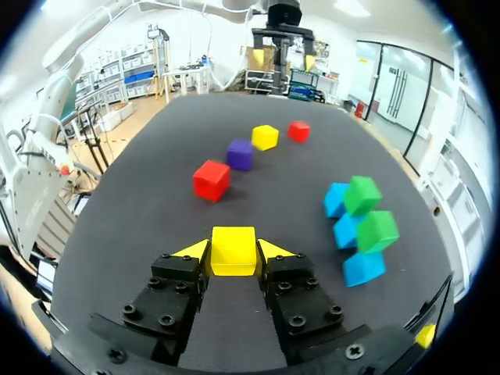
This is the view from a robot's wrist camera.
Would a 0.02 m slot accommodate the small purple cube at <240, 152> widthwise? No
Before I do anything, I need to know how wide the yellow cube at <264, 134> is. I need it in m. 0.043
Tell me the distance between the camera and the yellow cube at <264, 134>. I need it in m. 0.251
